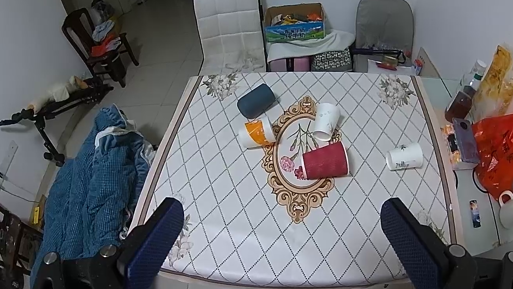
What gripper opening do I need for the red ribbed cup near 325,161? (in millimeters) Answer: 105
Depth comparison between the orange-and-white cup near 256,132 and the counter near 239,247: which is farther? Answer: orange-and-white cup
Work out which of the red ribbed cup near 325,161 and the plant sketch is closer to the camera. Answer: red ribbed cup
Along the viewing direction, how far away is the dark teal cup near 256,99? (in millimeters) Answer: 713
